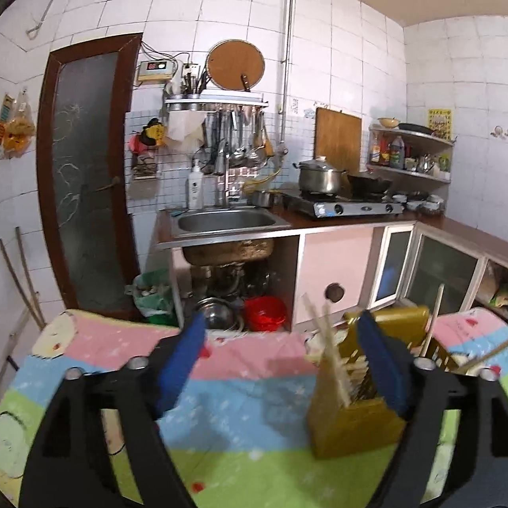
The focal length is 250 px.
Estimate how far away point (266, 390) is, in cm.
30.2
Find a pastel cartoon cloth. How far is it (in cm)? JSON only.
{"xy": [234, 435], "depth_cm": 23.3}
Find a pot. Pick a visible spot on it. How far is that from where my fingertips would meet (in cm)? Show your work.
Where the fingertips would meet: pixel (279, 315), depth ≈ 13.1 cm
Pot: pixel (318, 177), depth ≈ 124.7 cm
Forward = object depth − fingertip depth = 124.7 − 13.1 = 111.6 cm
Right of the fingertips ≈ 20.3 cm
Down from the fingertips ≈ -42.7 cm
Total distance = √(forward² + right² + down²) = √(111.6² + 20.3² + (-42.7)²) = 121.2 cm
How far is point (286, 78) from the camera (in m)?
1.282
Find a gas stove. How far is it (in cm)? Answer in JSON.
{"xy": [318, 206], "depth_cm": 116.7}
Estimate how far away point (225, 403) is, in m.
0.276
